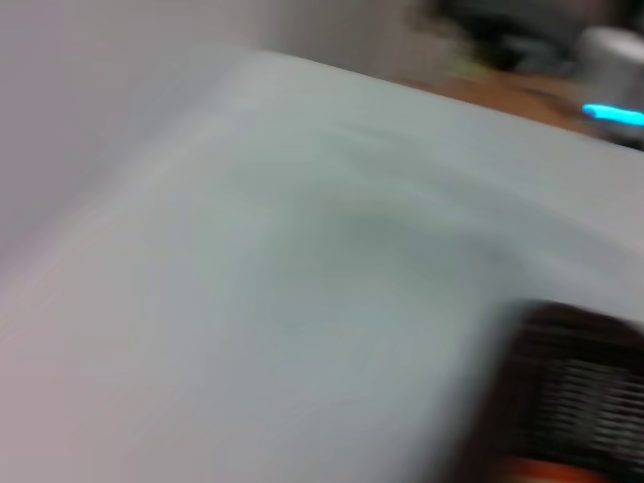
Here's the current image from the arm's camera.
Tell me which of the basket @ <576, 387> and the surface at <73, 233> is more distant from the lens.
surface at <73, 233>

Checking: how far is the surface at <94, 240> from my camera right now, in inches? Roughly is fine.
25

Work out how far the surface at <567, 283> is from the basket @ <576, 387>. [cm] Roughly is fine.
14

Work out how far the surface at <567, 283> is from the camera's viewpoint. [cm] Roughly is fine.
62

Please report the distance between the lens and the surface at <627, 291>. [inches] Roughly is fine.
24

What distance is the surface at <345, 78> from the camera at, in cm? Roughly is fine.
91

